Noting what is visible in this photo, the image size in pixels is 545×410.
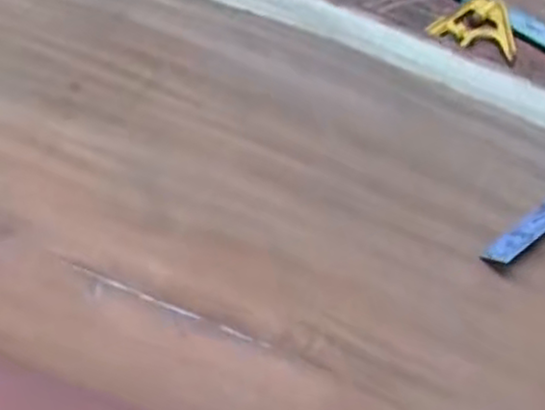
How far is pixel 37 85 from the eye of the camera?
0.628 metres

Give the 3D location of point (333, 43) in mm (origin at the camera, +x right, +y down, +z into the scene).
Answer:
(54, -141, 652)

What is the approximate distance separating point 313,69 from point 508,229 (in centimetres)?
21.0

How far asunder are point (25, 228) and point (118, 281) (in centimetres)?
8.3

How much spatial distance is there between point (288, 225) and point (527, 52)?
1.194ft

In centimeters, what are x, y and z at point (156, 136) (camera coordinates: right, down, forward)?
(-9.0, -5.3, 58.9)

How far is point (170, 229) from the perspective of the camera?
1.768ft

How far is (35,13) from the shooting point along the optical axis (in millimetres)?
679

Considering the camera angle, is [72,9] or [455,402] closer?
[455,402]

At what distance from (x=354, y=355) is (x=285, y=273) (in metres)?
0.074

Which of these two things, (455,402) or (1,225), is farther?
(1,225)

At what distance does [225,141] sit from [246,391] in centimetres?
19.8

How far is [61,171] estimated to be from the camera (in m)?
0.573

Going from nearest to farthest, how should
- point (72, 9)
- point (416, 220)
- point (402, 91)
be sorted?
point (416, 220) → point (402, 91) → point (72, 9)

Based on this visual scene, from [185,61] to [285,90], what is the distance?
0.092 m

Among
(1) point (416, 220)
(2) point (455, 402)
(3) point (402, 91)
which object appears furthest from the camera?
(3) point (402, 91)

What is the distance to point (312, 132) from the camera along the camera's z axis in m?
0.583

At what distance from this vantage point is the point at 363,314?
50.0 centimetres

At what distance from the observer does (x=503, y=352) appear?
0.484 m

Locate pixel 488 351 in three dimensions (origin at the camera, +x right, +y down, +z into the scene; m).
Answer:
(0.141, 0.095, 0.483)

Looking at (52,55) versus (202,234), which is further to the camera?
(52,55)

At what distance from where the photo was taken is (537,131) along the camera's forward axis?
0.574 metres

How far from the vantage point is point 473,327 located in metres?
0.493
